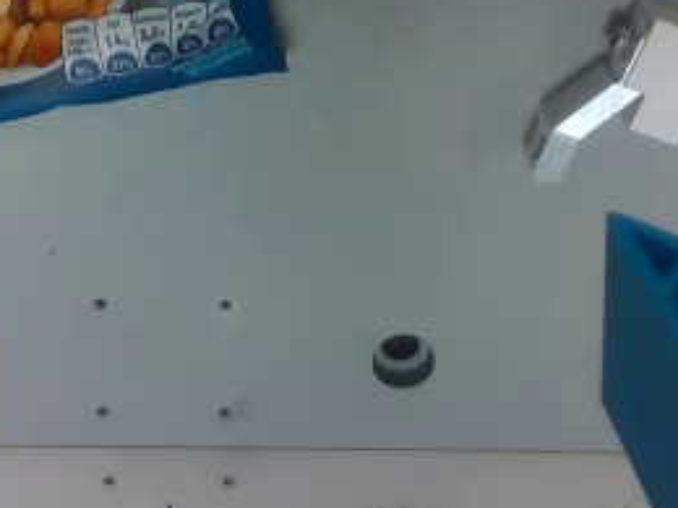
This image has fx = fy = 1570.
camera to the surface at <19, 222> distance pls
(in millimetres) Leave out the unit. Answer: 564
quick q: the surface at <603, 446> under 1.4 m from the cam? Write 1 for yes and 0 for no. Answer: 1
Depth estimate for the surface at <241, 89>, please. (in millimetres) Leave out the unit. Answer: 542
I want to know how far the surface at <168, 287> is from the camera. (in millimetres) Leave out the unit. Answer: 581
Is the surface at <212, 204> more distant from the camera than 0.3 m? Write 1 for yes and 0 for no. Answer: 1
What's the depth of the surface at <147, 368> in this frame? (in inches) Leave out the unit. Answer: 23.6
